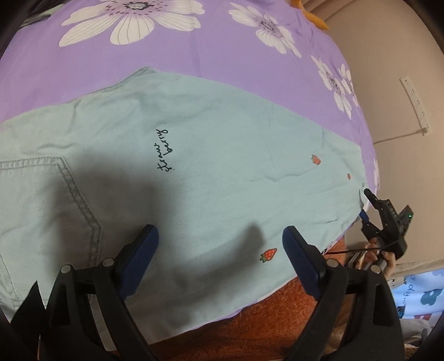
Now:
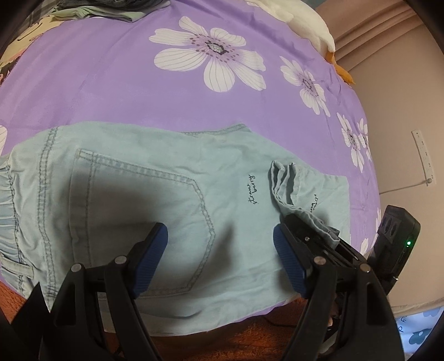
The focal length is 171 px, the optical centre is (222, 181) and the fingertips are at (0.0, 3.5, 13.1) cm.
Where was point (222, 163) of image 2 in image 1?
[104, 123]
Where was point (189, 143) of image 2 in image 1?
[58, 113]
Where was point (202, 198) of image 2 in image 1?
[70, 180]
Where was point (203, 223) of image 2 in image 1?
[76, 213]
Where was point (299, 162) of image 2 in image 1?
[246, 98]
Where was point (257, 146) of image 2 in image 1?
[163, 86]
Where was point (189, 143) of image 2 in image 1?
[57, 114]
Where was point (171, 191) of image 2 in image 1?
[32, 180]
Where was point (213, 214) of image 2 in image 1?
[93, 198]
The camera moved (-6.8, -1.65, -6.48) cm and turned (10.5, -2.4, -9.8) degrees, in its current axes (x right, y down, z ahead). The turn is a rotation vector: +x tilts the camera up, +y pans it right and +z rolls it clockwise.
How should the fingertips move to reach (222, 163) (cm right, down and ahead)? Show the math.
Match in image 1: (104, 123)
Lens distortion: too large to triangulate
Estimated depth: about 16.5 cm
Right of the camera = (x - centre x) * depth / focal length = (222 - 222) * 16.5 / 171 = 0.0 cm
Down from the camera = (y - centre y) * depth / focal length = (163 - 181) * 16.5 / 171 = -1.7 cm
Offset = (right, down, depth) - fingertips = (0.0, -1.7, 16.5) - (0.0, 3.5, 13.1) = (0.0, -5.2, 3.4) cm
If I closed now, would that point be between the fingertips? no
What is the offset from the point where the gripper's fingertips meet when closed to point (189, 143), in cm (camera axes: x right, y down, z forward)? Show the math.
Match in image 1: (58, 113)
Lens distortion: too large to triangulate
Estimated depth: about 14.1 cm
Right of the camera = (x - centre x) * depth / focal length = (189 - 222) * 14.1 / 171 = -2.7 cm
Down from the camera = (y - centre y) * depth / focal length = (143 - 181) * 14.1 / 171 = -3.1 cm
Offset = (right, down, depth) - fingertips = (-2.7, -3.1, 14.1) - (0.0, 3.5, 13.1) = (-2.7, -6.6, 1.0) cm
If I closed now, would that point be between the fingertips? no
